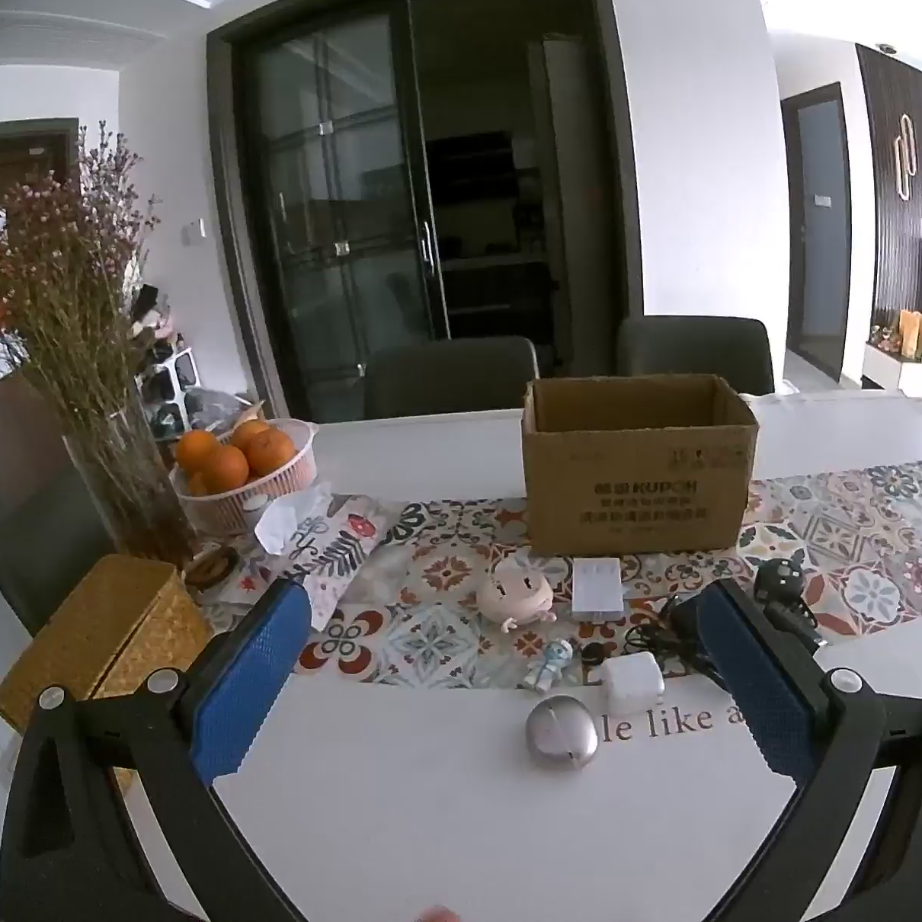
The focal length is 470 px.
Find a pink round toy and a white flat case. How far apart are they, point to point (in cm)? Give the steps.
Pink round toy: pixel (515, 595), depth ~ 41.3 cm
White flat case: pixel (595, 587), depth ~ 43.5 cm
Gap in the image plane ~ 7.8 cm
Depth gap = 43.5 - 41.3 = 2.2 cm
Distance = sqrt(gap in the image plane**2 + depth gap**2) = sqrt(7.8**2 + 2.2**2) = 8.1 cm
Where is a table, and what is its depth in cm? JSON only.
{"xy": [510, 808], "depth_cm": 26.2}
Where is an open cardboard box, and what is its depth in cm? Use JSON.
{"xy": [637, 464], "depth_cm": 43.3}
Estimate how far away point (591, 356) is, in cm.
187.4
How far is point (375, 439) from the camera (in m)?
0.830
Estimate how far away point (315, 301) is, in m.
1.741
